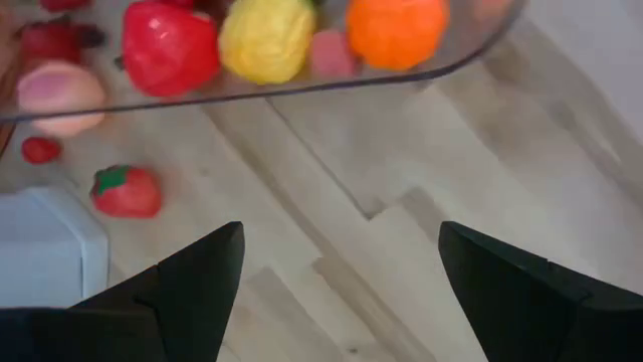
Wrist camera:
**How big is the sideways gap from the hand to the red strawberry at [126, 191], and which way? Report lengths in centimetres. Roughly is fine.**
left 15 centimetres

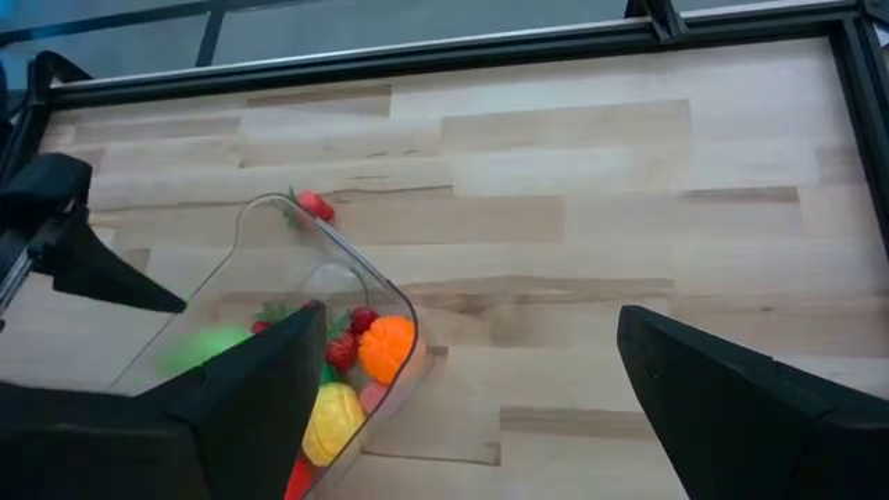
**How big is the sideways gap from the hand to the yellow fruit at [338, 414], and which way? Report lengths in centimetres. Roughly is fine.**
left 9 centimetres

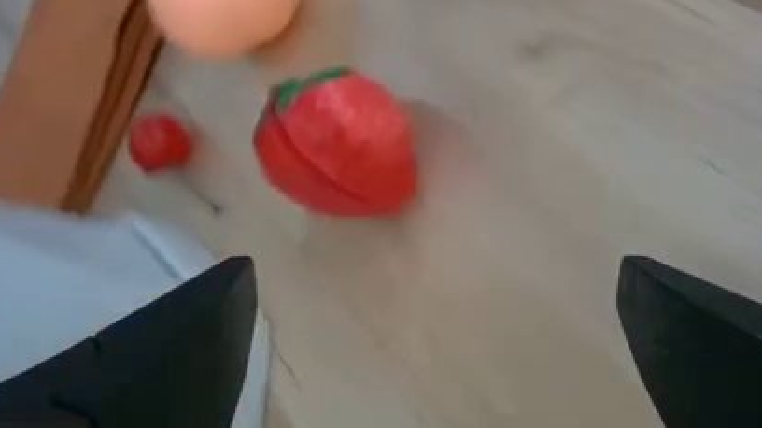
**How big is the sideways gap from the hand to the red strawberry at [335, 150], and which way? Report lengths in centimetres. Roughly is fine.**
left 3 centimetres

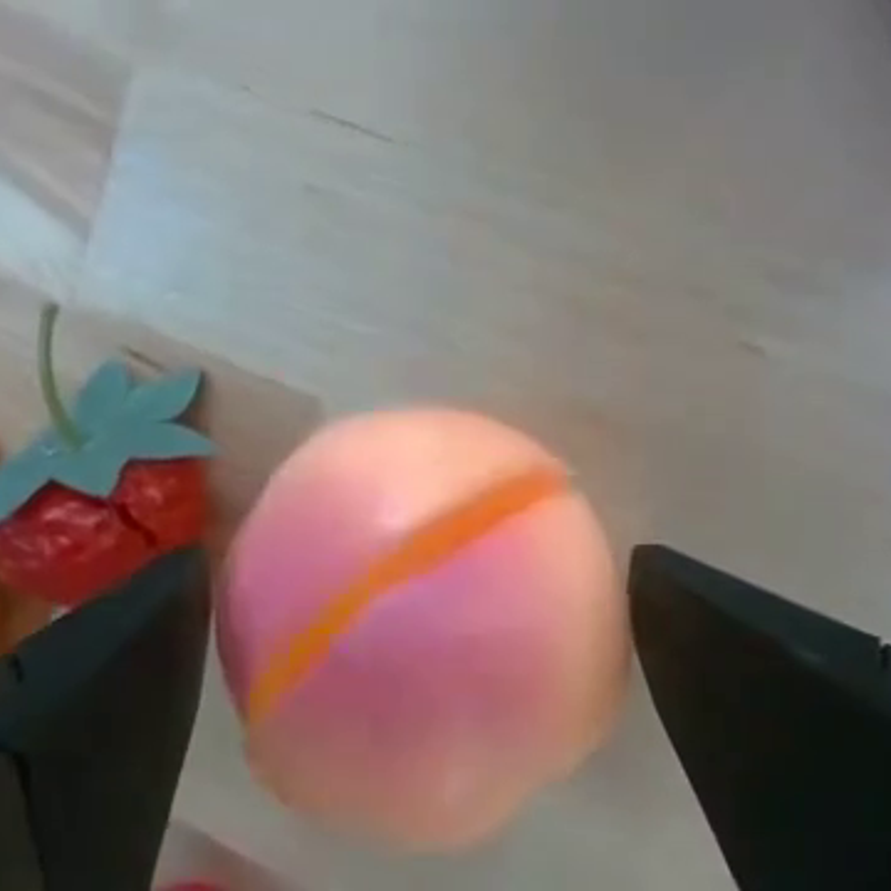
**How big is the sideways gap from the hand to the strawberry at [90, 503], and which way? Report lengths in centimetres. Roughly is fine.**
left 5 centimetres

